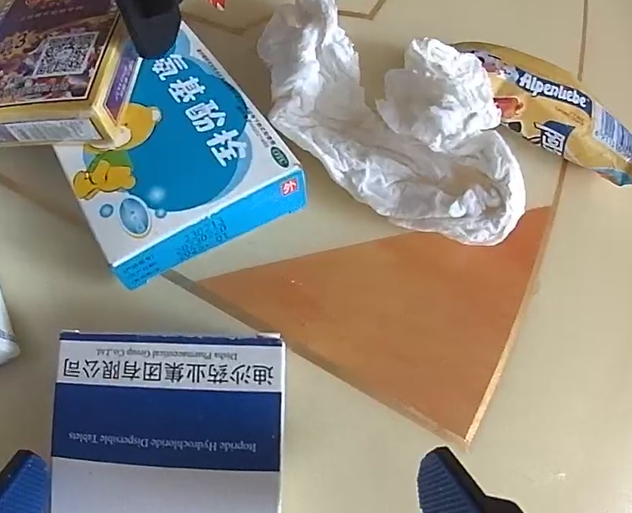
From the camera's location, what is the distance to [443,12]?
19.8cm

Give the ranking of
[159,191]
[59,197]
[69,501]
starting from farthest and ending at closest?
1. [59,197]
2. [159,191]
3. [69,501]

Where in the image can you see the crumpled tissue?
[389,139]

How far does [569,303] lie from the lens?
0.518ft

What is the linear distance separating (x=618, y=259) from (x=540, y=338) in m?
0.06

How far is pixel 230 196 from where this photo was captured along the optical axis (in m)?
0.13

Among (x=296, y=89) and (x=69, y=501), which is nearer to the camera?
(x=69, y=501)

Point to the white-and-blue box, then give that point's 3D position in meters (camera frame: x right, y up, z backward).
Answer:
(170, 479), at (-0.034, -0.054, -0.100)

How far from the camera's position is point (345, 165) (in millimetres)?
141

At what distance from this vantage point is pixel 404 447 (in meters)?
0.13

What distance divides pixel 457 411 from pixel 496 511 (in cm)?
6.1

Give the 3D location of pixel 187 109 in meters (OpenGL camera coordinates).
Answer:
(-0.037, 0.046, -0.133)

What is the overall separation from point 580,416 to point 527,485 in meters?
0.03

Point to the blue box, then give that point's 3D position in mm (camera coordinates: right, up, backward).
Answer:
[185, 154], at (-36, 30, -128)

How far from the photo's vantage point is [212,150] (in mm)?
129

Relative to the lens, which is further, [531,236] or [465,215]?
[531,236]

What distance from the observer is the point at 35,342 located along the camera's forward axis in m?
0.13

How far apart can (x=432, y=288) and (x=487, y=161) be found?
0.150ft

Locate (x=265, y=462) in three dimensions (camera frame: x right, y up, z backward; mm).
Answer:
(-11, -50, -105)

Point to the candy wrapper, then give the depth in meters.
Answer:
(563, 116), 0.154 meters

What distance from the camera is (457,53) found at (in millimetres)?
143
